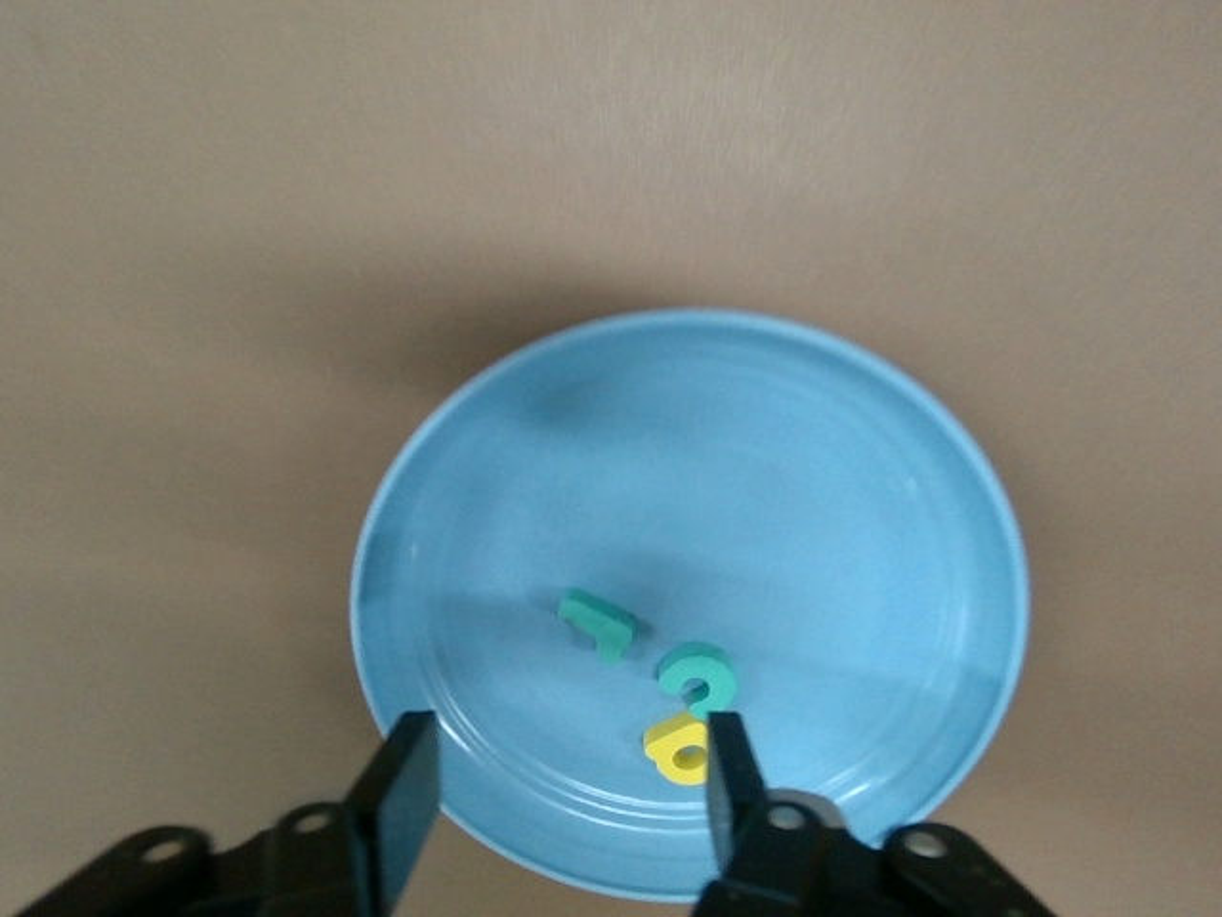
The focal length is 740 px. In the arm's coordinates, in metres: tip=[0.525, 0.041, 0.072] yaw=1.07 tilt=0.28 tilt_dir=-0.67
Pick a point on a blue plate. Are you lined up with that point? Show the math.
Blue plate: pixel (841, 497)
Spot straight below the gripper: (594, 578)
Error right in the image ≈ 0.075 m
Error up in the image ≈ 0.027 m
Image right, in the arm's axes = (cos(yaw), sin(yaw)) = (cos(1.07), sin(1.07)) = (0.480, 0.877)
Image up, in the arm's axes = (-sin(yaw), cos(yaw)) = (-0.877, 0.480)
Move = error right × image right + error up × image up = 0.075 × (0.480, 0.877) + 0.027 × (-0.877, 0.480) = (0.012, 0.079) m
New position = tip + move = (0.525, 0.041) + (0.012, 0.079) = (0.537, 0.120) m
Distance to move = √(0.012² + 0.079²) = 0.080 m
Lined up (within 0.02 m)? 0.080 ≥ 0.02, so no
